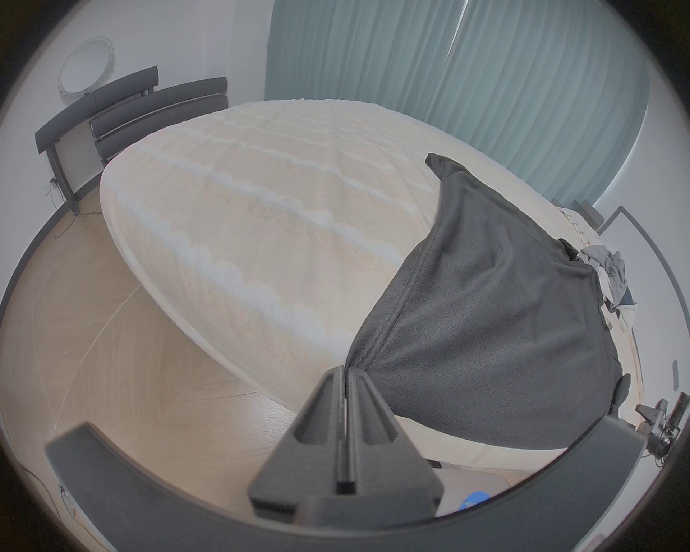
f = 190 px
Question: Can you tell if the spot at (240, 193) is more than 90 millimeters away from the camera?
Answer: yes

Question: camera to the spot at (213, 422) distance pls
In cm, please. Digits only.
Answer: 33

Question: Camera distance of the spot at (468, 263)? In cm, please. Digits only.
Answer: 14

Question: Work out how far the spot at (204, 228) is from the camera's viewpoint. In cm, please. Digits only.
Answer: 12

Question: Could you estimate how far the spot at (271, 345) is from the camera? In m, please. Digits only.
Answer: 0.10

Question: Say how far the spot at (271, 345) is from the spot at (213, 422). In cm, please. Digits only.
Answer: 48

